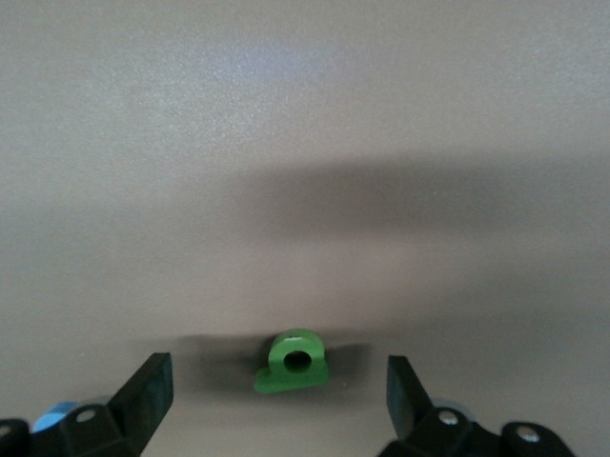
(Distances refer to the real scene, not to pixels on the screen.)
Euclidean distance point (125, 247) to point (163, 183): 3 cm
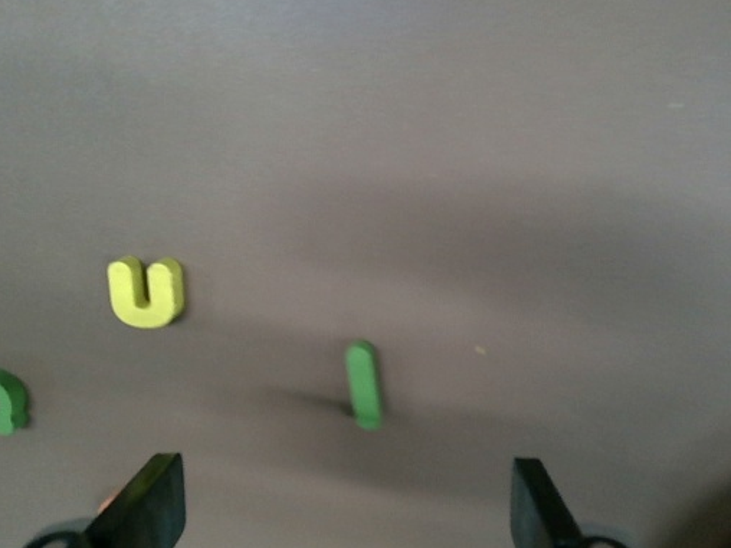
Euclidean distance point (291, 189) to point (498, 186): 7 cm
